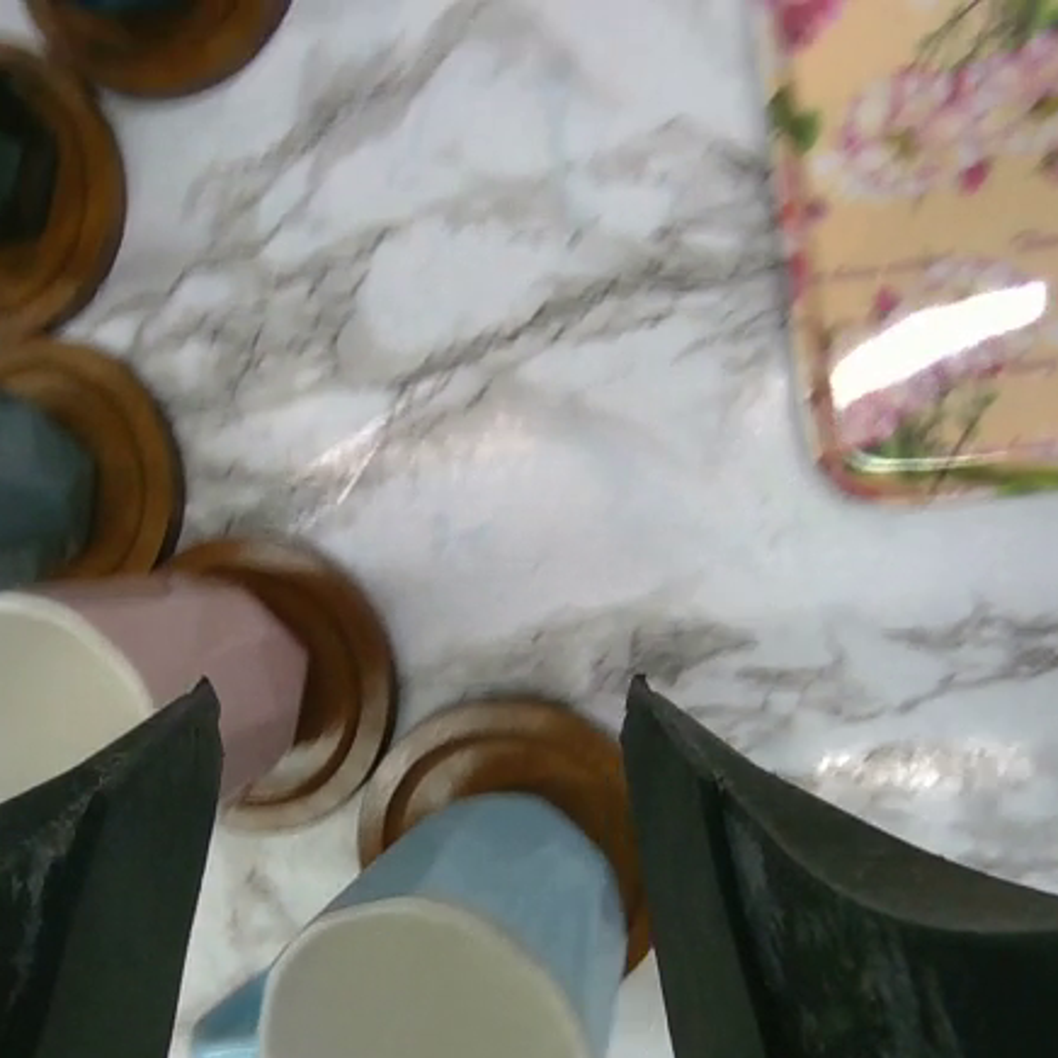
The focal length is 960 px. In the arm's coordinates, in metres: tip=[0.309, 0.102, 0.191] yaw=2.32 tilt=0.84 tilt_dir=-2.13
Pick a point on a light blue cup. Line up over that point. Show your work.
Light blue cup: at (430, 1030)
Spot straight below the gripper: (585, 608)
Offset right in the image ≈ -0.017 m
Offset up in the image ≈ -0.085 m
Image right, in the arm's axes = (cos(yaw), sin(yaw)) = (cos(2.32), sin(2.32)) = (-0.681, 0.732)
Image up, in the arm's axes = (-sin(yaw), cos(yaw)) = (-0.732, -0.681)
Move = offset right · image right + offset up · image up = -0.017 · (-0.681, 0.732) + (-0.085) · (-0.732, -0.681) = (0.074, 0.045) m
Goal = tip + move = (0.309, 0.102) + (0.074, 0.045) = (0.383, 0.147) m
Distance to move = √(0.074² + 0.045²) = 0.087 m
Lined up already (within 0.02 m)? 0.087 ≥ 0.02, so no
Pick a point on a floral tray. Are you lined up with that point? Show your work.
Floral tray: at (1000, 171)
Spot straight below the gripper: (585, 608)
Offset right in the image ≈ 0.121 m
Offset up in the image ≈ 0.128 m
Image right, in the arm's axes = (cos(yaw), sin(yaw)) = (cos(2.32), sin(2.32)) = (-0.681, 0.732)
Image up, in the arm's axes = (-sin(yaw), cos(yaw)) = (-0.732, -0.681)
Move = offset right · image right + offset up · image up = 0.121 · (-0.681, 0.732) + 0.128 · (-0.732, -0.681) = (-0.176, 0.001) m
Goal = tip + move = (0.309, 0.102) + (-0.176, 0.001) = (0.133, 0.103) m
Distance to move = √((-0.176)² + 0.001²) = 0.176 m
Lined up (within 0.02 m)? 0.176 ≥ 0.02, so no
